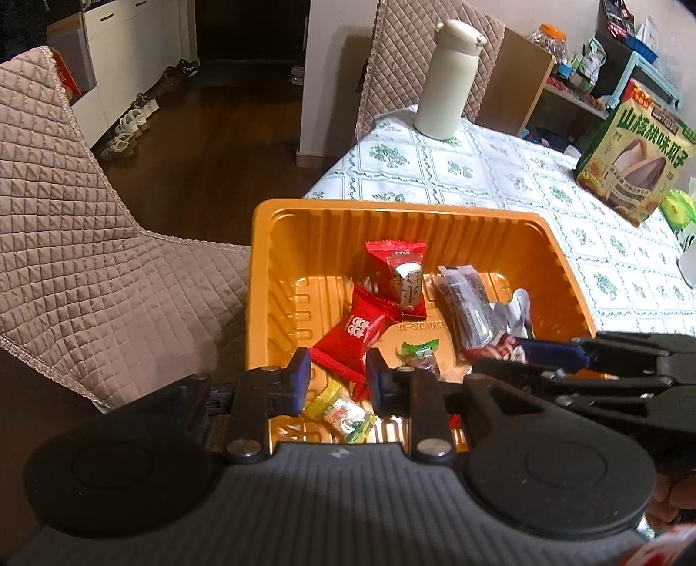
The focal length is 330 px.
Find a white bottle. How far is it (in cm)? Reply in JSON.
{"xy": [453, 67], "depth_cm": 35.6}
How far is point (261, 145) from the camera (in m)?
1.593
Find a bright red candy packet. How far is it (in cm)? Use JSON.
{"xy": [342, 350], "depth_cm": 22.8}
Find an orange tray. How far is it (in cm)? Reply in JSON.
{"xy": [308, 246], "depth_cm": 25.8}
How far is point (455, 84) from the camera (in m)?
0.375
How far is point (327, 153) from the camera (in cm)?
147.1
